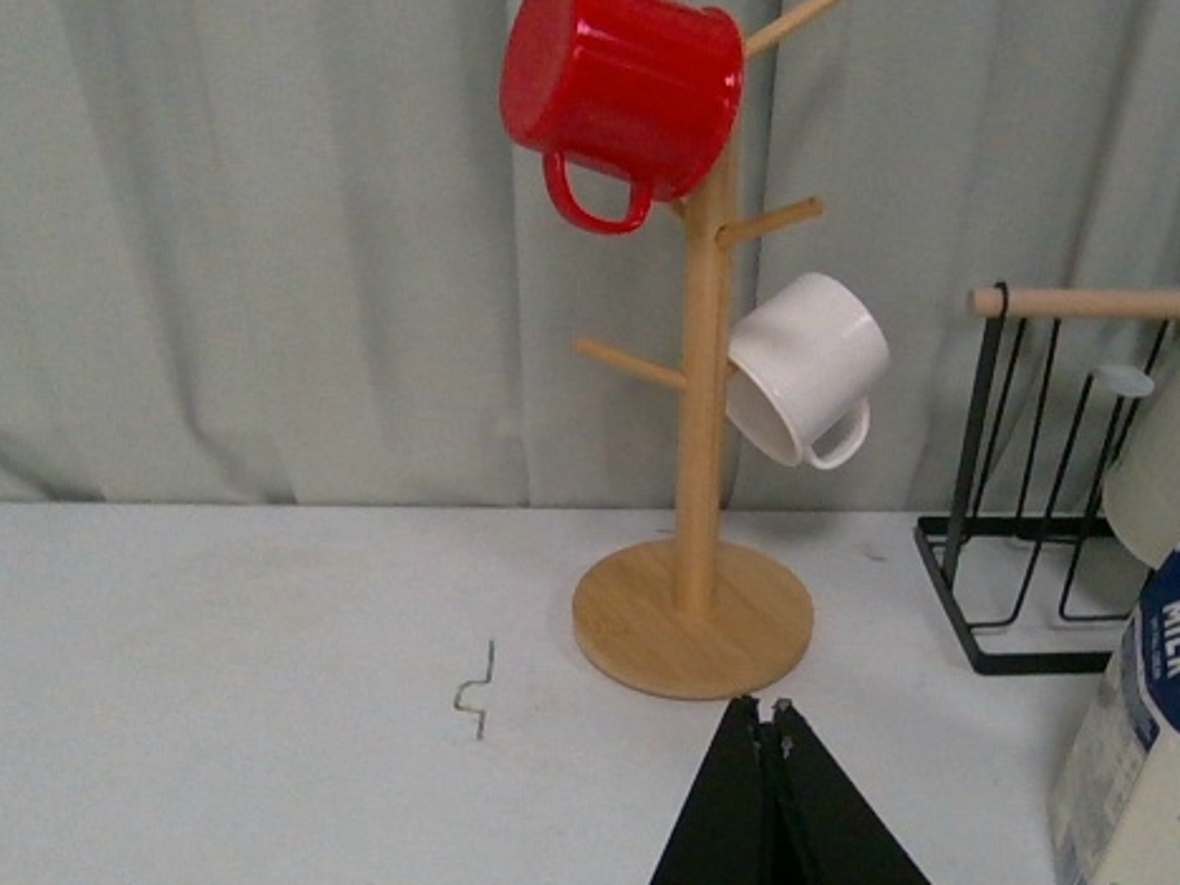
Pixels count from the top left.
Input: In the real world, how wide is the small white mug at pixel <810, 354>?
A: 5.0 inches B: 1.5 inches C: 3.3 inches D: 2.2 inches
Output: C
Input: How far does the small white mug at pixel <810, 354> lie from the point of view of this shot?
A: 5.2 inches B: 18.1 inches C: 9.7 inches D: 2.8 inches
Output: B
